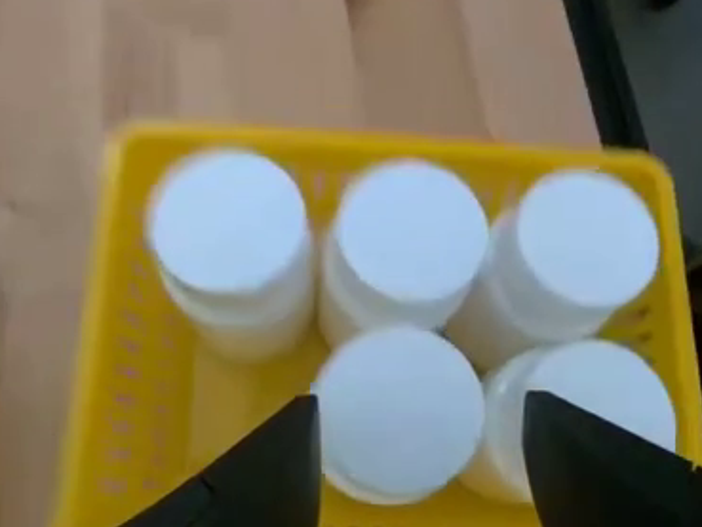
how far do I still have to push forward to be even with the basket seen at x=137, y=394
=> 4.7 cm
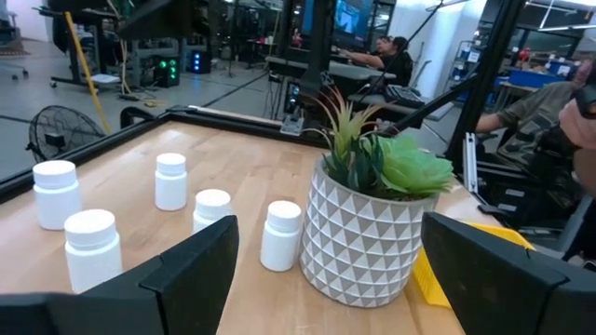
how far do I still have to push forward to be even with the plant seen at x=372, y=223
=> 13.9 cm
